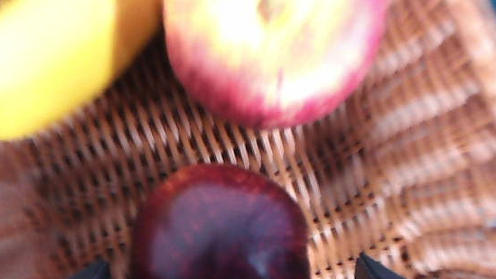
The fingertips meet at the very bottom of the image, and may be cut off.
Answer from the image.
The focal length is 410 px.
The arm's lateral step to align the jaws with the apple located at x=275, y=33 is 1.0 cm right.
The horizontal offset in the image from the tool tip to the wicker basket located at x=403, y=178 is 6.6 cm right.
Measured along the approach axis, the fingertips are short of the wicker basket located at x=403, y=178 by 4.8 cm.
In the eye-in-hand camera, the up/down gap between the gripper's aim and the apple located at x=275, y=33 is 6.6 cm up.
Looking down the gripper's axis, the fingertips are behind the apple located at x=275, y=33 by 1.7 cm.
